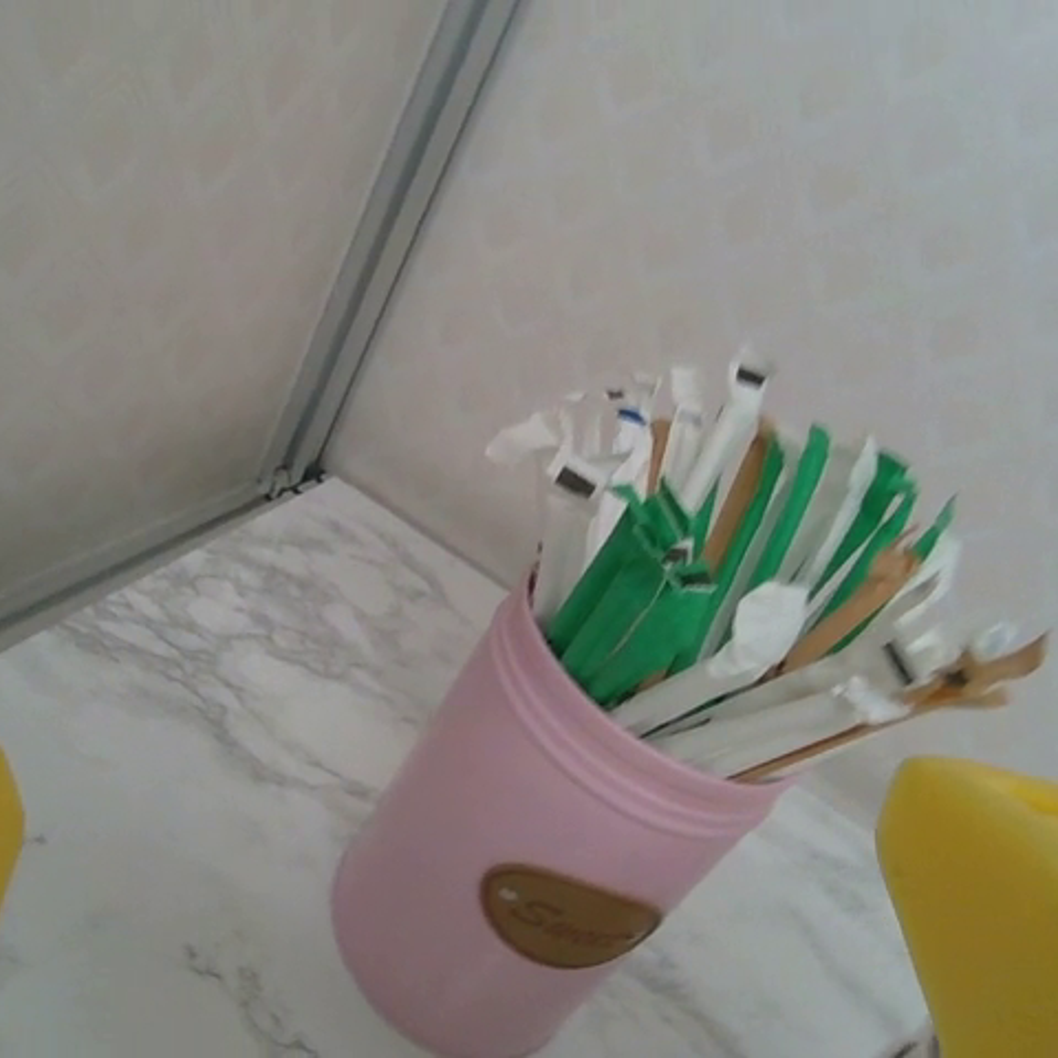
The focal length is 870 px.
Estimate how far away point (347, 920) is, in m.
0.31
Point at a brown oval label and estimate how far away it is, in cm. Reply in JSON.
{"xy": [571, 913], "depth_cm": 25.4}
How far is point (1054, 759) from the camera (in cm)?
49.6
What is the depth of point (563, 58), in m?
0.49
